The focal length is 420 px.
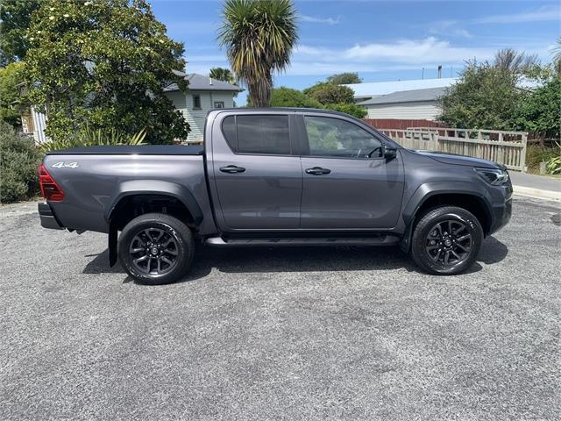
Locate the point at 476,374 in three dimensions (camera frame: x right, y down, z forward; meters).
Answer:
(1.38, 1.15, 2.96)

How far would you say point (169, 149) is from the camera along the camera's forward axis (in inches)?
197

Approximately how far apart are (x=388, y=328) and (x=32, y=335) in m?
3.04

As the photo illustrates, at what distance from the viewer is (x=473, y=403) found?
8.76 ft

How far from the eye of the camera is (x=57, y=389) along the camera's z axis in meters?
2.88

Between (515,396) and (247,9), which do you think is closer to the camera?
(515,396)

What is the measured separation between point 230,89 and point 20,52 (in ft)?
60.7

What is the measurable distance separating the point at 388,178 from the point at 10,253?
5267 millimetres

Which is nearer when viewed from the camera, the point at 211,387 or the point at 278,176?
the point at 211,387

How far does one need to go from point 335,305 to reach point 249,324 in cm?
86

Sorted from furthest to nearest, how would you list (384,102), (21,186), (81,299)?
(384,102) → (21,186) → (81,299)

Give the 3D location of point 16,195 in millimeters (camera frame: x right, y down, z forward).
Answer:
(-5938, -345, 9469)

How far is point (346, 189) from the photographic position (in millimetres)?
4578

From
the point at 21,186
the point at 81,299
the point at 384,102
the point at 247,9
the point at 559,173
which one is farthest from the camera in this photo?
the point at 384,102

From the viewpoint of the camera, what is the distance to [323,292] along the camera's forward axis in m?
4.33

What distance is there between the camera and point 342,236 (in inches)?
188

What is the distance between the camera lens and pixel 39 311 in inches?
160

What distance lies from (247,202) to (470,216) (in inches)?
96.0

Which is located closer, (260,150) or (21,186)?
(260,150)

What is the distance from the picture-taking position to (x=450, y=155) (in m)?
5.00

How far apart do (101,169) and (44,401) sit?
2390 mm

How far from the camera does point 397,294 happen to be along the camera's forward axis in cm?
425

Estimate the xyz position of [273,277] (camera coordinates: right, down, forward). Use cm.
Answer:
(-8, 76, 476)
